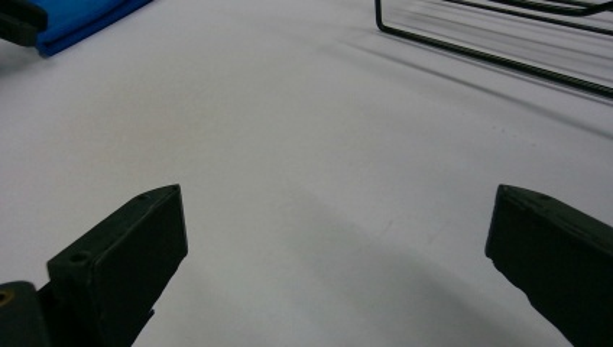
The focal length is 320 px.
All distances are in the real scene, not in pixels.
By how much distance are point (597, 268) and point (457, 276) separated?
6.9 centimetres

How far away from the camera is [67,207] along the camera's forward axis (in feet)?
0.640

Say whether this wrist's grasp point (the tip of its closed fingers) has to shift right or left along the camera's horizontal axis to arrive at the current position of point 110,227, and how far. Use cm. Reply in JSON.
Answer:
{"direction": "left", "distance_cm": 5.1}

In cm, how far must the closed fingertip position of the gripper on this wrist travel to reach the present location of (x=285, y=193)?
5.9

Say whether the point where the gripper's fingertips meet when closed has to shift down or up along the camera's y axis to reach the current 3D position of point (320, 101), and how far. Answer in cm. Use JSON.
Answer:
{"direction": "up", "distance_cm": 5.3}

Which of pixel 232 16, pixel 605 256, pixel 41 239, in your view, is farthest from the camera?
pixel 232 16

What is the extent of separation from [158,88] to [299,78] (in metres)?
0.120

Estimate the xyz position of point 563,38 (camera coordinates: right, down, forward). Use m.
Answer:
(0.161, -0.084, 0.195)

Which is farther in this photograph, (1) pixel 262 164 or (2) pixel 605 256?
(1) pixel 262 164

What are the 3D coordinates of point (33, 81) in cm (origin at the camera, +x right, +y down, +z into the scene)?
(-27.0, -9.1, 31.0)

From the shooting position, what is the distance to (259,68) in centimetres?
24.3

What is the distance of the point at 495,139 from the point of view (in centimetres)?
16.1

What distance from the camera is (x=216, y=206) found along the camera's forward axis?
0.173m

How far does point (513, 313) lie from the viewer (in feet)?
0.377

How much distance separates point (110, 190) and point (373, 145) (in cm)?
16.4

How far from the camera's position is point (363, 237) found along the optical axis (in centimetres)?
14.4

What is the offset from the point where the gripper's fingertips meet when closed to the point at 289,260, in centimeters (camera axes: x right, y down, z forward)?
(-1.6, 3.4, 3.3)

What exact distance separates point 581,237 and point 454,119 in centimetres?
12.2

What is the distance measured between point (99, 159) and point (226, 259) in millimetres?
134

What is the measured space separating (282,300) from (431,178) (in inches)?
3.60

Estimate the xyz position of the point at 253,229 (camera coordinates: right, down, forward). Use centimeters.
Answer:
(-2.6, 2.8, 15.9)

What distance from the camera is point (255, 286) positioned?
141mm

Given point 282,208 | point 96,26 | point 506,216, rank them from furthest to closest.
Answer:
point 96,26, point 282,208, point 506,216

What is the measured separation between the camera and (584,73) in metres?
0.175

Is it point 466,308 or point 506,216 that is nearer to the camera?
point 506,216

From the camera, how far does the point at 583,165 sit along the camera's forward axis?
0.470 feet

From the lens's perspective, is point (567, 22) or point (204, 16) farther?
point (204, 16)
